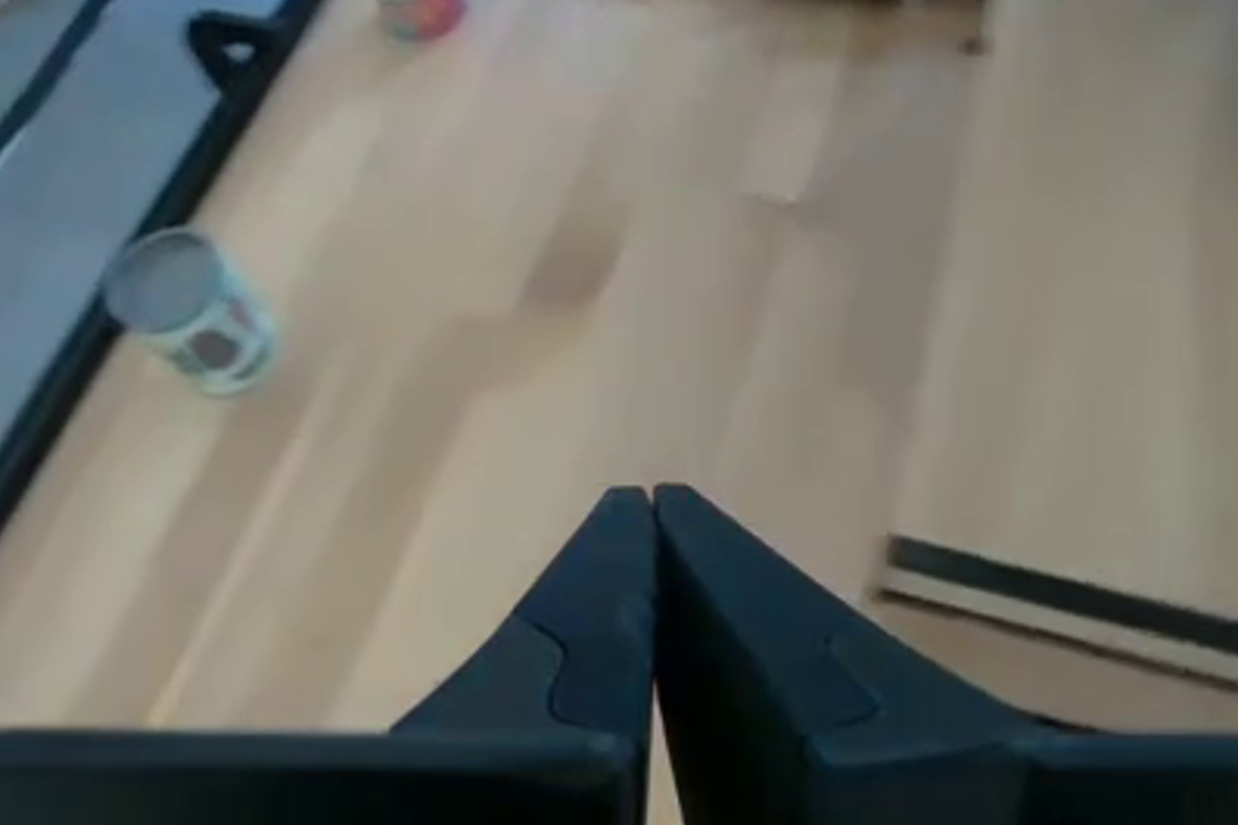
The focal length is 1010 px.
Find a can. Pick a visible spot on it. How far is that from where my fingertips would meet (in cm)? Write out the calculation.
Where the fingertips would meet: pixel (640, 536), depth ≈ 11.0 cm
Can: pixel (181, 300), depth ≈ 55.0 cm
Ahead = object depth - fingertip depth = 55.0 - 11.0 = 44.0 cm
Right of the fingertips ≈ -21.0 cm
Down from the fingertips ≈ -5.2 cm
Total distance = √(ahead² + right² + down²) = √(44.0² + (-21.0)² + (-5.2)²) = 49.0 cm
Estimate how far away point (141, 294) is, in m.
0.56
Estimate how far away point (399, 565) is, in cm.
53.9
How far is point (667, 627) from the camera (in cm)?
8.8
